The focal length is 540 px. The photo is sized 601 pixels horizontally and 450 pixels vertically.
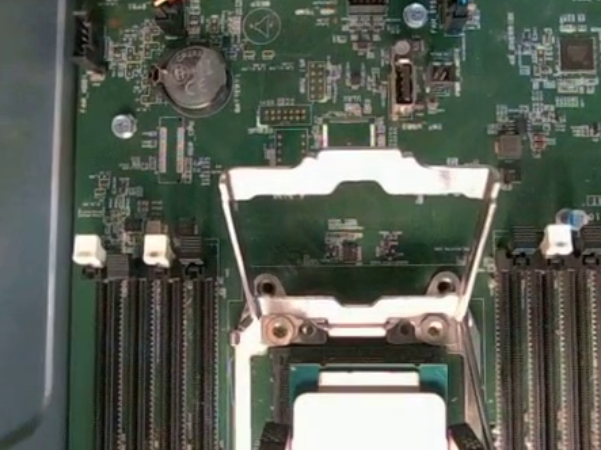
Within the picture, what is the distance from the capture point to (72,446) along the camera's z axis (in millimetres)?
173

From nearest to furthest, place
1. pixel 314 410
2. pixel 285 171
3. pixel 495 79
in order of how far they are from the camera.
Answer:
pixel 285 171, pixel 314 410, pixel 495 79

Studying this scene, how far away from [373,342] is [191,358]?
0.185ft

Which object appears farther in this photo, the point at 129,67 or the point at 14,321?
the point at 129,67

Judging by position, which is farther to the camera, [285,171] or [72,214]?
[72,214]

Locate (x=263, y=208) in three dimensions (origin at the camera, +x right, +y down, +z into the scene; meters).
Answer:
(-0.011, -0.005, 0.172)

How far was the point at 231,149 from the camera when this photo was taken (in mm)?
174

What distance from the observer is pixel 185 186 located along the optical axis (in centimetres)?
17.5

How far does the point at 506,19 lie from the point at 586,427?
0.428 ft

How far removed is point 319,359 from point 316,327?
12 mm

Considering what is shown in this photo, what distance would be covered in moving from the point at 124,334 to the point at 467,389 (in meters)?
0.107

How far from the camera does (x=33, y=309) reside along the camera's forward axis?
161 mm

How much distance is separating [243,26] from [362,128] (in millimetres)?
52

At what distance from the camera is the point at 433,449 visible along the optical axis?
0.143m

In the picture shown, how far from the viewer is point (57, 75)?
17.3 cm

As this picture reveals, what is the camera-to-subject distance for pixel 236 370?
169 mm

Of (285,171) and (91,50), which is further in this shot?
(91,50)

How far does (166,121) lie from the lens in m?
0.177

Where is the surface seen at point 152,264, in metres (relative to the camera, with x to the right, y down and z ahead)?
(-0.042, 0.011, 0.158)

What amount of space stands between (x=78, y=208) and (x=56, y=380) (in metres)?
0.054

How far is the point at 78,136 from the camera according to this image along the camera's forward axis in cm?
17.9

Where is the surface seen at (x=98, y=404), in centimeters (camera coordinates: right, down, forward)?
(-6.2, 5.6, 17.1)

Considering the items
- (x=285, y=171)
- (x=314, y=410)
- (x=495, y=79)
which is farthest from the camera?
(x=495, y=79)
